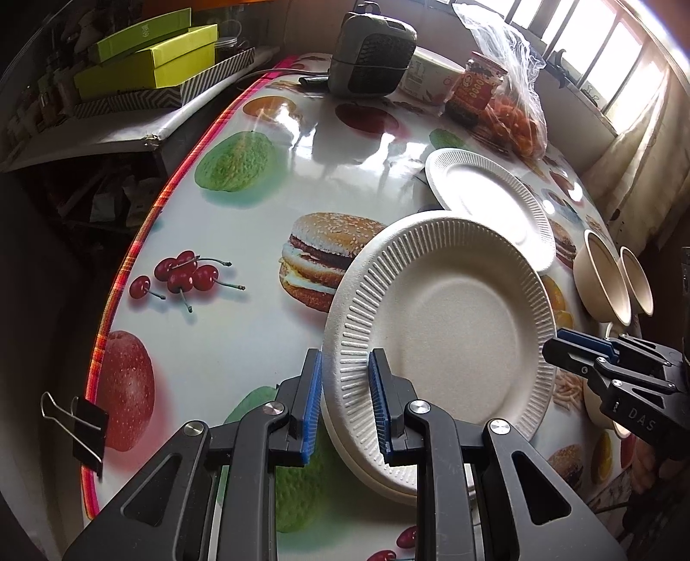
The table at <242, 353> and the white ribbed paper plate at <448, 332> are 12 cm apart.
Relative to the camera, the white ribbed paper plate at <448, 332> sits at a depth of 15 cm.
The vector from the spot at <274, 232> to the spot at <171, 198> has a length of 10 cm.
